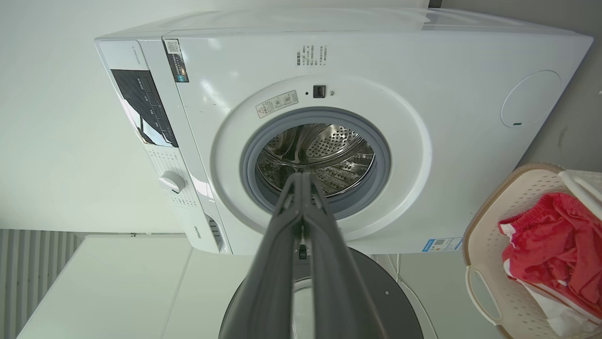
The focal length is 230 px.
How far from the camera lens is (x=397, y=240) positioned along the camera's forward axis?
67.3cm

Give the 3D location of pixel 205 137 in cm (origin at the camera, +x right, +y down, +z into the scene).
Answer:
(-18.4, -5.8, 46.0)

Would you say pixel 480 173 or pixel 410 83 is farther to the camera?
pixel 480 173

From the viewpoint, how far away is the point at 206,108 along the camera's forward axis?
421 millimetres

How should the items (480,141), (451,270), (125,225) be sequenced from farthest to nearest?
(125,225) > (451,270) > (480,141)

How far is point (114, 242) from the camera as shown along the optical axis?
65.39 inches

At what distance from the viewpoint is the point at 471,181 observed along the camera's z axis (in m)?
0.534

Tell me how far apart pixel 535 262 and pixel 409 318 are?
28.5 cm

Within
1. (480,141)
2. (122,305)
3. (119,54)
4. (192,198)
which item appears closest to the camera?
(119,54)

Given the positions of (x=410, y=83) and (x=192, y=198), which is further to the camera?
(x=192, y=198)

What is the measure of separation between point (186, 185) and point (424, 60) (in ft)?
1.792

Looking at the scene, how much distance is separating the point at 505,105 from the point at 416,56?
8.36 inches

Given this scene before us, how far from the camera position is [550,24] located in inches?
17.21

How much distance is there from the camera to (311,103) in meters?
0.433

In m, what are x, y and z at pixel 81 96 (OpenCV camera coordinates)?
(-1.027, -0.336, 1.068)

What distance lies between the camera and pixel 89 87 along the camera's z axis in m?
1.043

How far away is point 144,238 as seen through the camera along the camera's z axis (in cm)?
169.7

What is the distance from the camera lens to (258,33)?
1.128ft

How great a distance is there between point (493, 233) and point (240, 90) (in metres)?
0.603

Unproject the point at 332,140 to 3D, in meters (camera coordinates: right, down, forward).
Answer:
(0.132, -0.103, 0.900)

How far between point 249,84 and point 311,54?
0.369 ft

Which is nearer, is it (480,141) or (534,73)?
(534,73)

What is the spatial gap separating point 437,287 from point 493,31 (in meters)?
0.902
